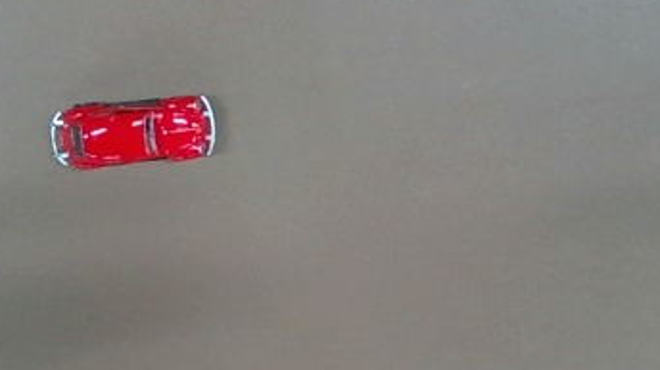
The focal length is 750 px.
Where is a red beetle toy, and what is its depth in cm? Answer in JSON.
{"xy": [133, 129], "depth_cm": 52.1}
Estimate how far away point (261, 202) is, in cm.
55.3
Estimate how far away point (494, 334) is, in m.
0.563
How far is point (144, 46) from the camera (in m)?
0.539
